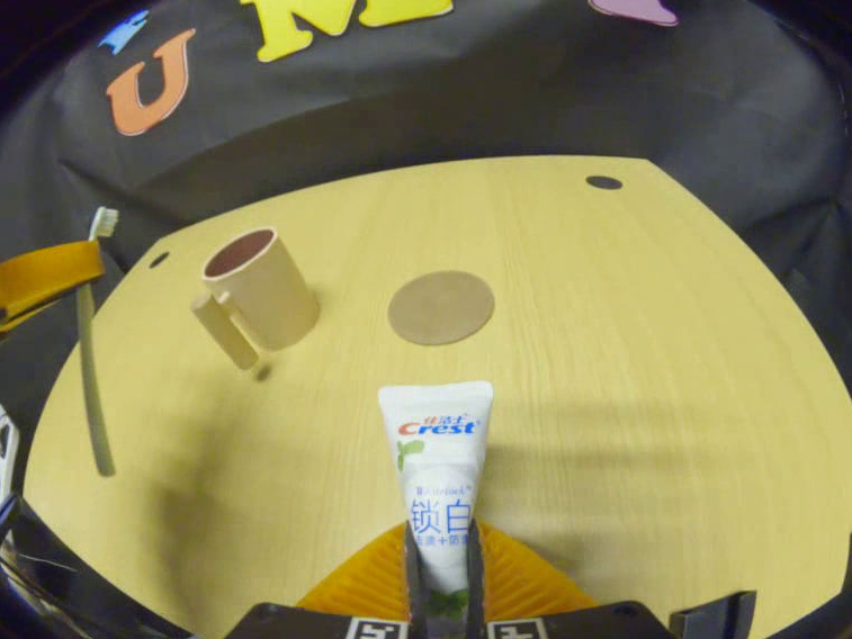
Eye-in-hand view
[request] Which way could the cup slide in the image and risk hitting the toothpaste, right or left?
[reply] Right
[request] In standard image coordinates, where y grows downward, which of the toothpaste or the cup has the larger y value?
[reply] The toothpaste
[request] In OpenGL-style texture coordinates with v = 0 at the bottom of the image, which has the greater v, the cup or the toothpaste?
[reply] The cup
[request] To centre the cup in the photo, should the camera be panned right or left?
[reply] Left
